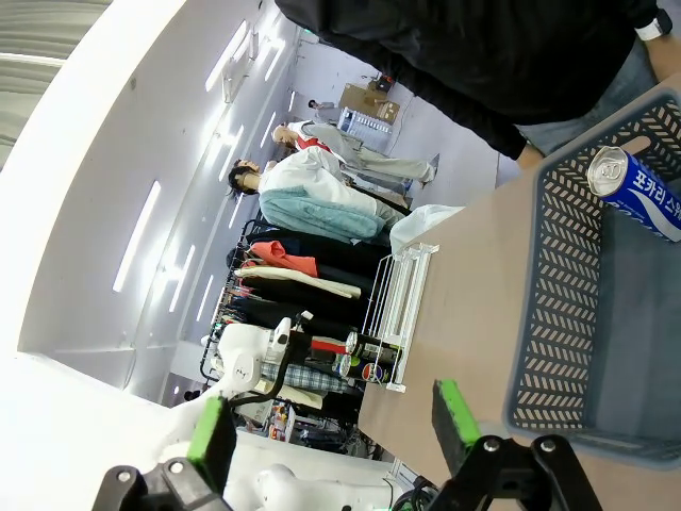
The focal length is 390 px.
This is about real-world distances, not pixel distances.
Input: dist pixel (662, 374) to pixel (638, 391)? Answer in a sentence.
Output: The actual distance between pixel (662, 374) and pixel (638, 391) is close to 3.2 centimetres.
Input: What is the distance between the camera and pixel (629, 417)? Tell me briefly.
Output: Measured from the camera, pixel (629, 417) is 28.8 centimetres away.
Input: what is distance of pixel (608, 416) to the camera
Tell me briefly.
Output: The depth of pixel (608, 416) is 31.7 centimetres.
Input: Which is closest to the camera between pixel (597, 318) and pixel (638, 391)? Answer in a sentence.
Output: Between pixel (597, 318) and pixel (638, 391), the one closer to the camera is pixel (638, 391).
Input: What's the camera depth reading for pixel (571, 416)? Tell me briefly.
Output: Pixel (571, 416) appears at a camera distance of 34.6 centimetres.
